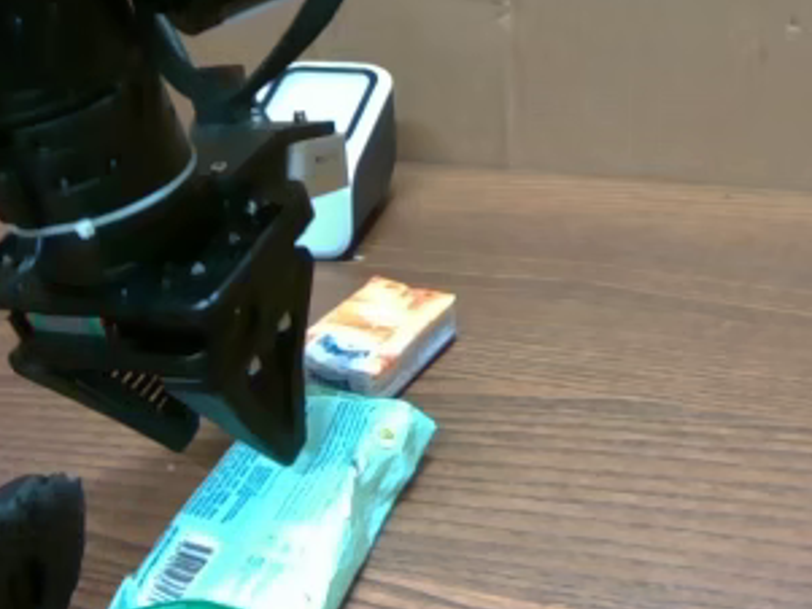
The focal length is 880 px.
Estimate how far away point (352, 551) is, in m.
0.31
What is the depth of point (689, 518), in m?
0.34
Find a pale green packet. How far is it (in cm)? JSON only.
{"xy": [260, 548], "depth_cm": 30.3}
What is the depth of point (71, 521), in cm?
9.5
